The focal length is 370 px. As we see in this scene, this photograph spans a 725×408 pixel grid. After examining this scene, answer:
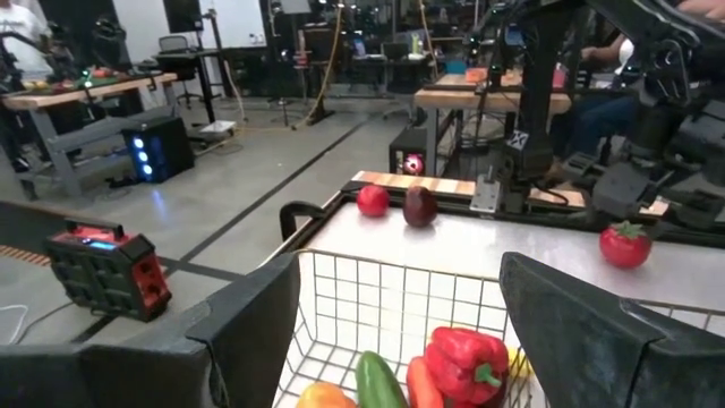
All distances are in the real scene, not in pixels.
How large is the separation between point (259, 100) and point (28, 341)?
14.089 ft

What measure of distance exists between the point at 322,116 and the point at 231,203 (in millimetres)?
2380

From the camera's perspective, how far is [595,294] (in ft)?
0.252

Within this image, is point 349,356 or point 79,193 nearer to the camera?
point 349,356

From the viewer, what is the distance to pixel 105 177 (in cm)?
314.5

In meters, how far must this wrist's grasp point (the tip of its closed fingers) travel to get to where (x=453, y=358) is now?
0.302

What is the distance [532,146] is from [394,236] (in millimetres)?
298

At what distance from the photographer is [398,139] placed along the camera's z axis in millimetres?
2339

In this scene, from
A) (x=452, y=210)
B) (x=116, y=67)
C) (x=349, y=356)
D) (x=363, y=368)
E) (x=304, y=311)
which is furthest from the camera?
(x=116, y=67)

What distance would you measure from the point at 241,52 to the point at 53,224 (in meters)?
3.029

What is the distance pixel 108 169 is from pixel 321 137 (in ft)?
6.578

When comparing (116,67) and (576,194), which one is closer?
(576,194)

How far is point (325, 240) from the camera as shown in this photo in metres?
0.706

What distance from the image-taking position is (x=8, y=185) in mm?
3146

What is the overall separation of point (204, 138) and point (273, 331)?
4117 millimetres

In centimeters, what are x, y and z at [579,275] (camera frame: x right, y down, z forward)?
(34.2, 11.0, 58.3)

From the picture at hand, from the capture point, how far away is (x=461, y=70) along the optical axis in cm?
236.5

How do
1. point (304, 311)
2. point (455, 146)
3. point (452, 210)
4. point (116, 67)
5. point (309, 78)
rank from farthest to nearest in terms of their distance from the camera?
point (309, 78), point (116, 67), point (455, 146), point (452, 210), point (304, 311)

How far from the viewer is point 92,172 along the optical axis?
118.55 inches

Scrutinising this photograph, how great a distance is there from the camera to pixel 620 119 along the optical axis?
2031 millimetres

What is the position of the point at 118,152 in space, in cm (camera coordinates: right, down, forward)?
(-212.4, -47.1, 311.6)

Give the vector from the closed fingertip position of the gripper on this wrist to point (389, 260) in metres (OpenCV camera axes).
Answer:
(0.030, 0.073, 0.536)

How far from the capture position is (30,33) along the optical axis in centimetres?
281.1

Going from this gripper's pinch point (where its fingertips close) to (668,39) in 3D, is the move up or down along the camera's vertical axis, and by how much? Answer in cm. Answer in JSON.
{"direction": "up", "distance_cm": 20.7}

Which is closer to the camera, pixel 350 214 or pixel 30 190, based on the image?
pixel 350 214

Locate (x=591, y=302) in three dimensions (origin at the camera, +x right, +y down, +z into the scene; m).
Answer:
(0.045, 0.019, 0.073)

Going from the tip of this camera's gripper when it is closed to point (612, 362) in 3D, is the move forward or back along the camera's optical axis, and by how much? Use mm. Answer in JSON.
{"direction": "back", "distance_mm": 45}
